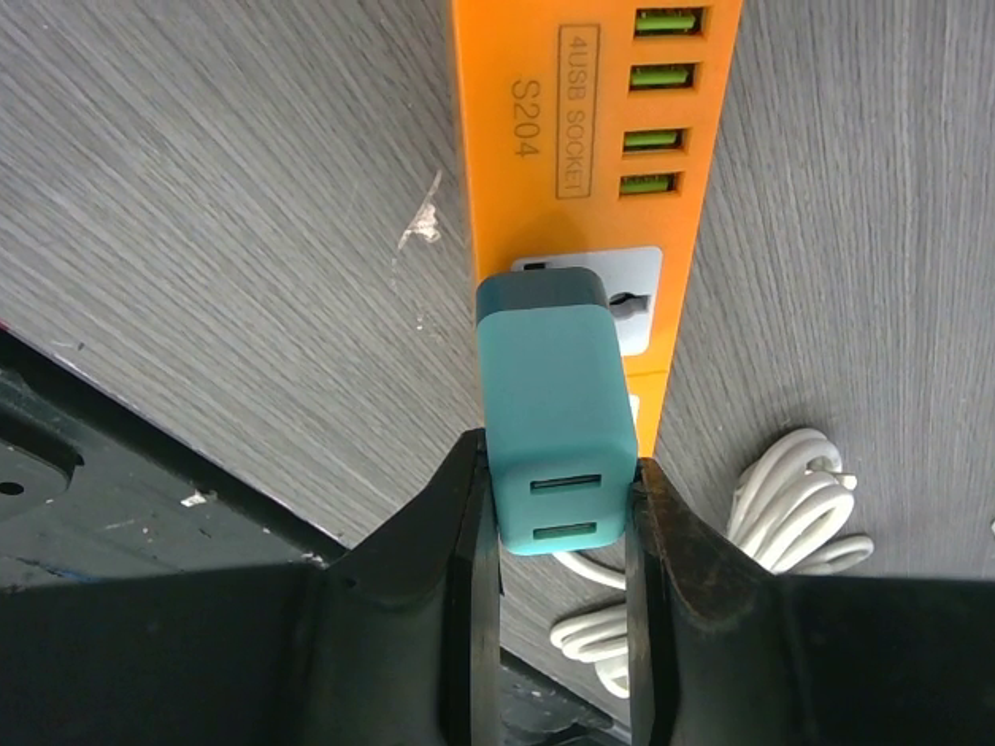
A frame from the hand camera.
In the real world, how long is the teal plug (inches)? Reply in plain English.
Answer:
I'd put the teal plug at 2.1 in.
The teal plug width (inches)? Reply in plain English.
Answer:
The teal plug: about 1.0 in.
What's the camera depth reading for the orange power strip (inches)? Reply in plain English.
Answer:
I'd estimate 4.5 in.
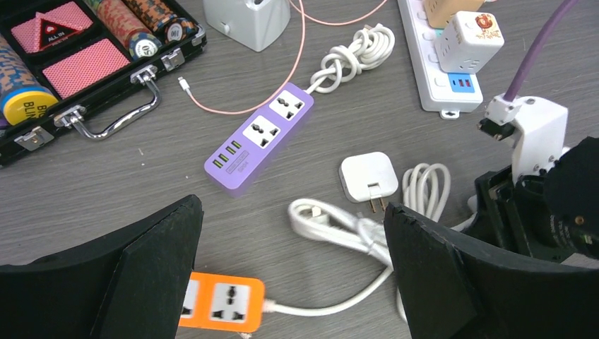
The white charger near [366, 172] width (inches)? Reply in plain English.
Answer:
The white charger near [366, 172]: about 2.7 in.
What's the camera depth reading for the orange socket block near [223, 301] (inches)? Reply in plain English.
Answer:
I'd estimate 11.5 in.
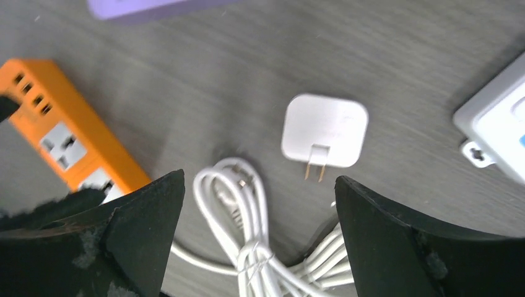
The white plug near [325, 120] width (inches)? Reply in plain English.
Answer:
The white plug near [325, 120]: about 2.5 in.
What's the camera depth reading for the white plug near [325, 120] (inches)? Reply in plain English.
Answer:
I'd estimate 8.5 in.
